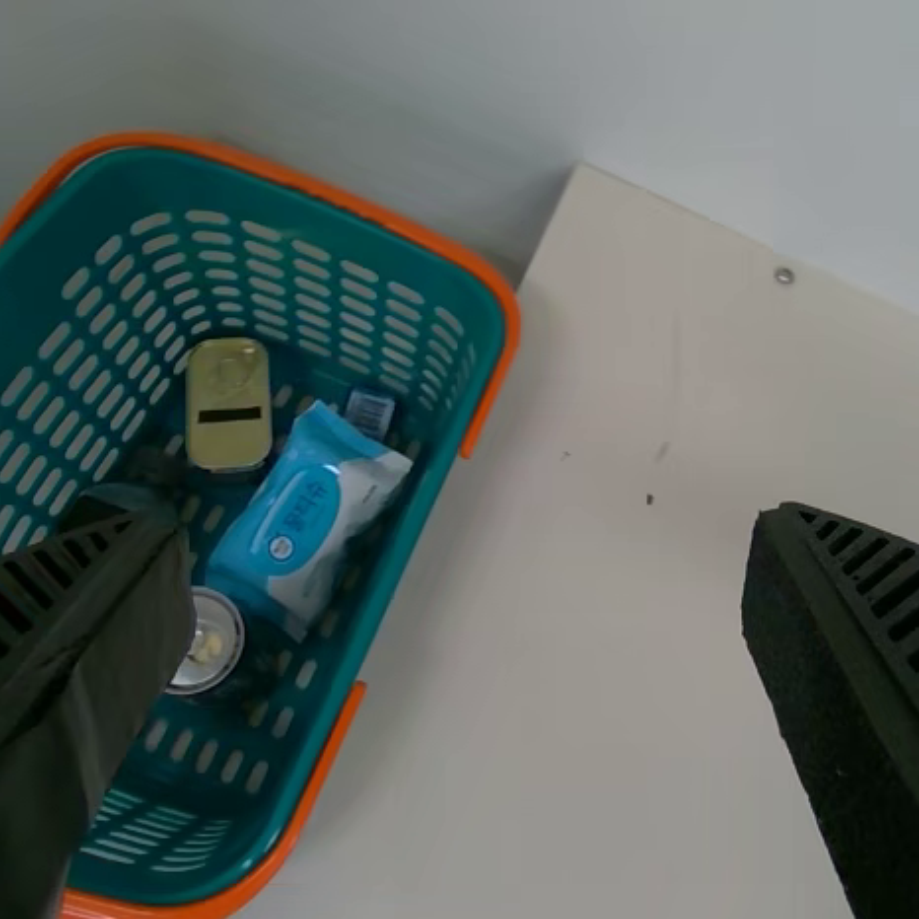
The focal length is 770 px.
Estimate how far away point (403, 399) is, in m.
0.594
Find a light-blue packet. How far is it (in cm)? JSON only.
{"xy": [277, 561], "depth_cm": 50.5}
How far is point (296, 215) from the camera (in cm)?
46.8
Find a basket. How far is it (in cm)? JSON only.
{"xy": [154, 245], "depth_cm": 48.7}
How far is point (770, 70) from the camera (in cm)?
44.1
